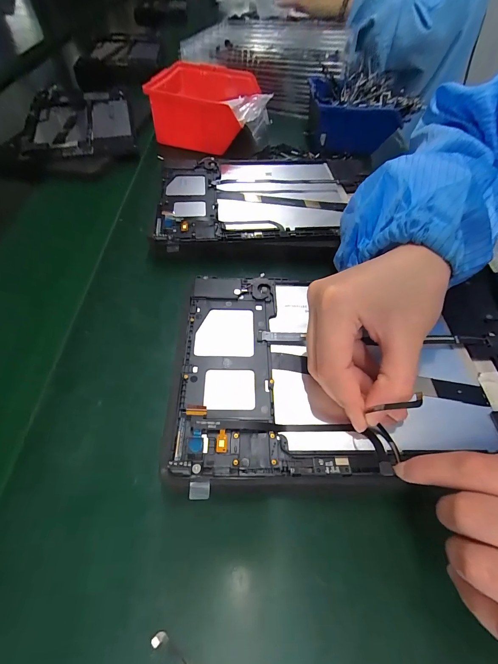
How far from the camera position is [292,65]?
45.3cm

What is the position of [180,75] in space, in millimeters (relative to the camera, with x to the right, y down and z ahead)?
(-97, -364, 425)

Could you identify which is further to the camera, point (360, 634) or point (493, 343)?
point (493, 343)

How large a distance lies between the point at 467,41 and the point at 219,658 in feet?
3.743

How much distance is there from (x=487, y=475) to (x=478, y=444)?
8.0 centimetres

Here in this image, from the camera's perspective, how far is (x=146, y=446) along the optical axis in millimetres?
196

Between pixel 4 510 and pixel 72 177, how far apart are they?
0.365 meters

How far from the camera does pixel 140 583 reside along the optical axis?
0.157 metres

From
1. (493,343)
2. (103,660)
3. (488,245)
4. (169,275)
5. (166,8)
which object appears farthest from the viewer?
(166,8)

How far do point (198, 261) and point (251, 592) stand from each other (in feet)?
0.822

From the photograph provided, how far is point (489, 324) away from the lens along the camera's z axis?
0.232 meters

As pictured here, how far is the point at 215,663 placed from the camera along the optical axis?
141 millimetres

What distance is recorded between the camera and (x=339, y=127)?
0.400 meters

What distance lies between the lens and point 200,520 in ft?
0.560

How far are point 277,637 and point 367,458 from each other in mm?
98

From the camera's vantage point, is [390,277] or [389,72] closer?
[390,277]

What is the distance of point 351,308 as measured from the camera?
0.529 ft

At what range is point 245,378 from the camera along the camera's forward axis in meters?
0.204

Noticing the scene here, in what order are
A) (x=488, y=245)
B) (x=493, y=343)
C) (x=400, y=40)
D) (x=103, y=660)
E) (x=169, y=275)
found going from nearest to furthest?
(x=103, y=660)
(x=488, y=245)
(x=493, y=343)
(x=169, y=275)
(x=400, y=40)

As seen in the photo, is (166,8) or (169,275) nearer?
(169,275)

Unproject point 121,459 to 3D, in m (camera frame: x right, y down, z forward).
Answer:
(-0.081, 0.081, 0.191)

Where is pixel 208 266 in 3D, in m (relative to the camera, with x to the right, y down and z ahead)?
(-0.040, -0.064, 0.295)
